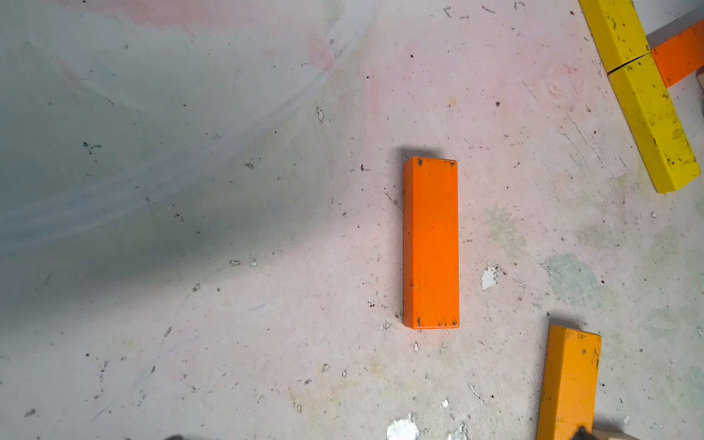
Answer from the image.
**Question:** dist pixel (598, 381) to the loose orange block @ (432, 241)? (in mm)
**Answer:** 149 mm

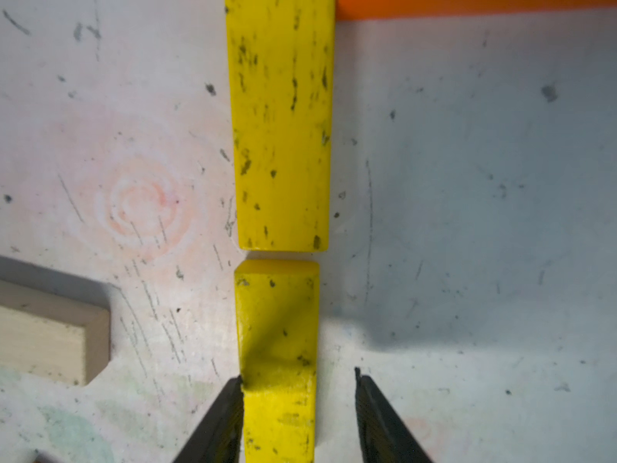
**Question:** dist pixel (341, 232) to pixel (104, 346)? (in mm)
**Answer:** 113 mm

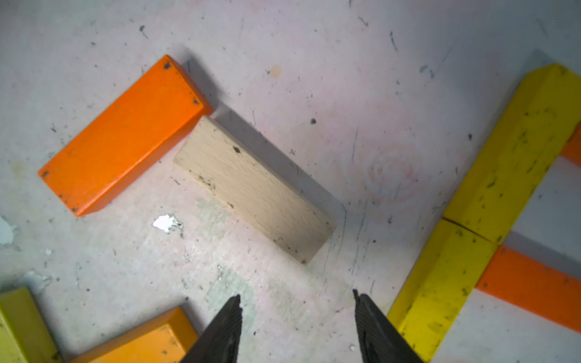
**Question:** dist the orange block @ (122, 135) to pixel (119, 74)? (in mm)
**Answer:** 36 mm

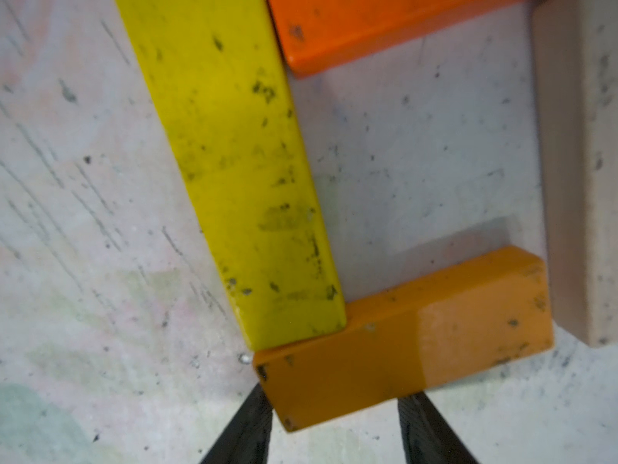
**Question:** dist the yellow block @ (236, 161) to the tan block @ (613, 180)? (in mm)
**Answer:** 92 mm

